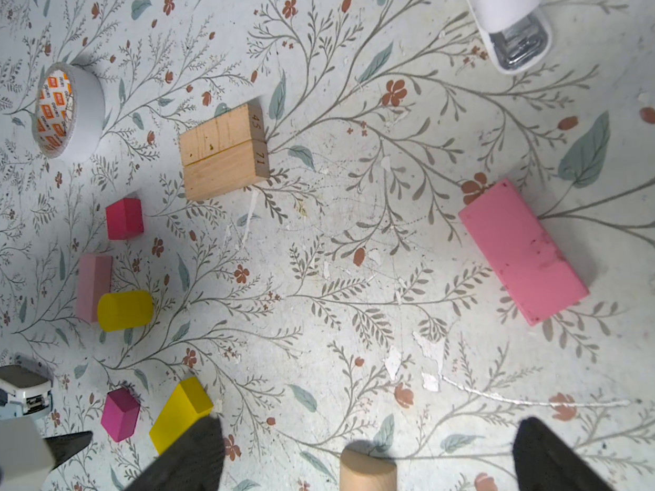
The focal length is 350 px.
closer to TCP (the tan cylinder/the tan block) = tan cylinder
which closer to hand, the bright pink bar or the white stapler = bright pink bar
